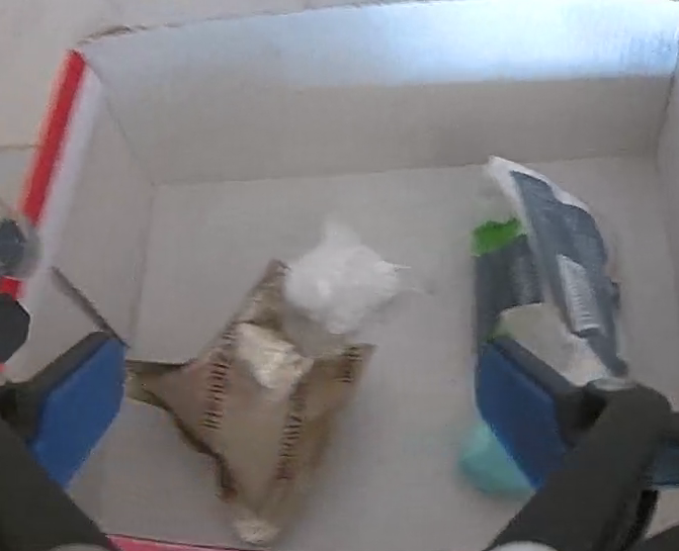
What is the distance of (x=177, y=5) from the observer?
0.481 metres

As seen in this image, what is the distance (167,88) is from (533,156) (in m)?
0.185

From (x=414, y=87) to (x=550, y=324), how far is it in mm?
132

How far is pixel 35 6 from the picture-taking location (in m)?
0.508

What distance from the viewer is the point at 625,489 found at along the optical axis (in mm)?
72

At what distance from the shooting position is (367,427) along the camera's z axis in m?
0.326

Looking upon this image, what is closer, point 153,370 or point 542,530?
point 542,530

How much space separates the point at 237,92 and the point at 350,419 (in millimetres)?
157

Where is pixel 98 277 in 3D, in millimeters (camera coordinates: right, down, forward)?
(-108, 2, 331)

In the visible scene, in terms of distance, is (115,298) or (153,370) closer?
(153,370)

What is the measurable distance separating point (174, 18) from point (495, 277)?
28.6 centimetres

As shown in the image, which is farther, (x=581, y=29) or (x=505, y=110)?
(x=505, y=110)

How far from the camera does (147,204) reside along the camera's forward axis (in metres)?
0.393

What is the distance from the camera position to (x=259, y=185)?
1.297ft

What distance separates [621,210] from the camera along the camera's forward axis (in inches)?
14.07

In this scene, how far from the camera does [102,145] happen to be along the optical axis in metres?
0.339

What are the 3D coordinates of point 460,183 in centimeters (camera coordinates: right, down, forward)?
(6.2, -4.6, 37.8)

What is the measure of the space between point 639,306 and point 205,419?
199 millimetres

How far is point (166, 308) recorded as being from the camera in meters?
0.368

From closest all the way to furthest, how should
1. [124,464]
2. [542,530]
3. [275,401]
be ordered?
[542,530] < [275,401] < [124,464]

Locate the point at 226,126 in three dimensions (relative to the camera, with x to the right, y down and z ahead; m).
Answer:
(-0.055, -0.072, 0.363)

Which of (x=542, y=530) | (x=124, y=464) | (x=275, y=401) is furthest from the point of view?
(x=124, y=464)

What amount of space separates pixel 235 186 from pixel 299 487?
16.9cm
